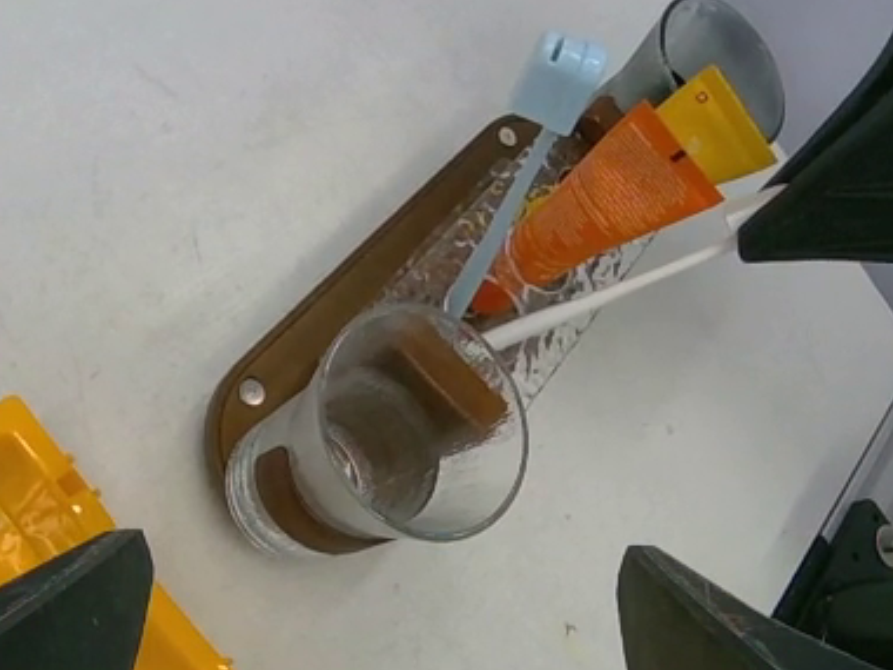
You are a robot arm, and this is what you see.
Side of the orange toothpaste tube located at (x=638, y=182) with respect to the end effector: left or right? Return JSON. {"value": "right"}
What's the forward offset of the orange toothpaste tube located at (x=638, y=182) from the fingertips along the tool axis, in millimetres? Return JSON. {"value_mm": 215}
